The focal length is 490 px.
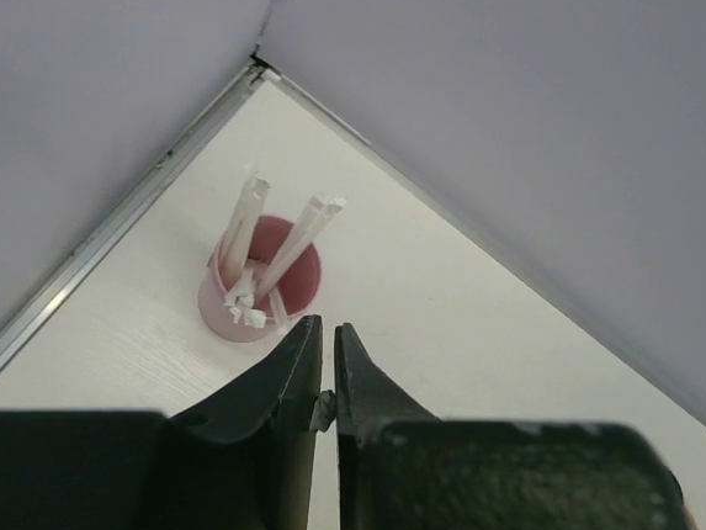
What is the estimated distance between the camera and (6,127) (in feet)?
1.056

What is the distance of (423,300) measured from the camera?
70.5 centimetres

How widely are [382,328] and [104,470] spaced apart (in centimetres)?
64.2

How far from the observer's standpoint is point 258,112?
69.2 cm

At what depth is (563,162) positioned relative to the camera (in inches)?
24.15

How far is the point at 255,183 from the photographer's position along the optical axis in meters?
0.420

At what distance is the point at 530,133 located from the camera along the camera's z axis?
605 millimetres

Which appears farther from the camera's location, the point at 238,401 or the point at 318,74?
the point at 318,74

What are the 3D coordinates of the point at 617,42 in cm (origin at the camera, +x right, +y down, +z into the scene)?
(25.7, -21.6, 47.5)

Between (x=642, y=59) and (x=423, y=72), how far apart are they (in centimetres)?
24.3

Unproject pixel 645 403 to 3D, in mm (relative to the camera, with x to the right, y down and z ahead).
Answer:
(494, 235, 817)

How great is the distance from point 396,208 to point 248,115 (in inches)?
9.96

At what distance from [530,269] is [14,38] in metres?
0.723

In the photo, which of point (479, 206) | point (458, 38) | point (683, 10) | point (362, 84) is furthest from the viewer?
point (479, 206)

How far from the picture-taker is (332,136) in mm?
730

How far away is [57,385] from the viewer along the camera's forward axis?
19.62 inches

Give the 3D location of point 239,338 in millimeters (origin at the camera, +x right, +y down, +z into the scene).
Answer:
(-132, 85, 560)

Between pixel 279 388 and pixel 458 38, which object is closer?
pixel 279 388

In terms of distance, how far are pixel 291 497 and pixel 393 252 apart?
24.77 inches

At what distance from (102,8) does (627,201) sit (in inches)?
23.44

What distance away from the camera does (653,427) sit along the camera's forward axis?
81.0 cm

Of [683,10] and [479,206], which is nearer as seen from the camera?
[683,10]

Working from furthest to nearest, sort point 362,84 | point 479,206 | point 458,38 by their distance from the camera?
point 479,206 → point 362,84 → point 458,38
